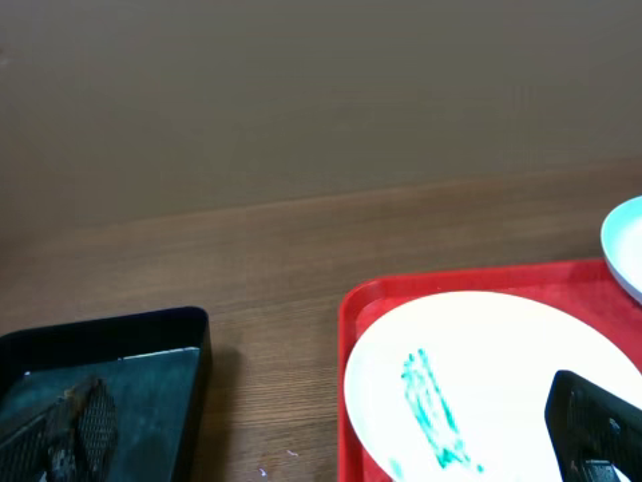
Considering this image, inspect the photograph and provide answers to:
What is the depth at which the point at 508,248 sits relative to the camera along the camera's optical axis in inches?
17.53

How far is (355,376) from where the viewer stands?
296 mm

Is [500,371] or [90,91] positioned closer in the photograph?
[500,371]

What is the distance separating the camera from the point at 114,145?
579 mm

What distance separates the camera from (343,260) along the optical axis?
1.524ft

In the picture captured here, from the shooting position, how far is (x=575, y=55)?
540 mm

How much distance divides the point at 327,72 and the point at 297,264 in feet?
0.82

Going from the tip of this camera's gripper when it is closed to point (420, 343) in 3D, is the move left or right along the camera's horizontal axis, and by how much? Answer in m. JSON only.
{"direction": "right", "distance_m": 0.075}

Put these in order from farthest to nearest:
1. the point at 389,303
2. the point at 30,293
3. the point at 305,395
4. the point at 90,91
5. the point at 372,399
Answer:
the point at 90,91 → the point at 30,293 → the point at 389,303 → the point at 305,395 → the point at 372,399

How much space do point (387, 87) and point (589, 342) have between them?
386 mm

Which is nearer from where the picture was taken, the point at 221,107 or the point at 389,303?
the point at 389,303

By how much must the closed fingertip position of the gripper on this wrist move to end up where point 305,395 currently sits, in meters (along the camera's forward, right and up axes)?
(0.218, -0.013, -0.077)

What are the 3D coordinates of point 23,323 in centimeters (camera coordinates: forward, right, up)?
(43.7, -29.7, -8.2)

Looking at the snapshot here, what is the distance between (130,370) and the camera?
0.35m

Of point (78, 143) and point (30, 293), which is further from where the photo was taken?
point (78, 143)

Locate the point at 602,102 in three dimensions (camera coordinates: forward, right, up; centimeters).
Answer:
(57.0, 38.0, 18.7)

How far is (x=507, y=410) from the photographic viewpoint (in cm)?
27.5

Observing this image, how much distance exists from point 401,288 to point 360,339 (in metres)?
0.09

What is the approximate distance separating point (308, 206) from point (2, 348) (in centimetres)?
36.4

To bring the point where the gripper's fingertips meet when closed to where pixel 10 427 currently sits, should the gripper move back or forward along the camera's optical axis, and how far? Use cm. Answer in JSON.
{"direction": "back", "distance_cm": 2.6}

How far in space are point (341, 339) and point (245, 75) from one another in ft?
1.20

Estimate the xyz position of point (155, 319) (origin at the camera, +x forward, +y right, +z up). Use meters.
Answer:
(0.351, -0.132, -0.063)

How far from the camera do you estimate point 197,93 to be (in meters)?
0.55

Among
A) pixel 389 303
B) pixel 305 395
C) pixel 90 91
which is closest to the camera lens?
pixel 305 395

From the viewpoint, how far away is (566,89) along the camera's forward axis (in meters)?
0.56

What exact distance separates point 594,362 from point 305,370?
0.662ft

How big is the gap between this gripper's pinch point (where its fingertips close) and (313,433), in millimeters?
210
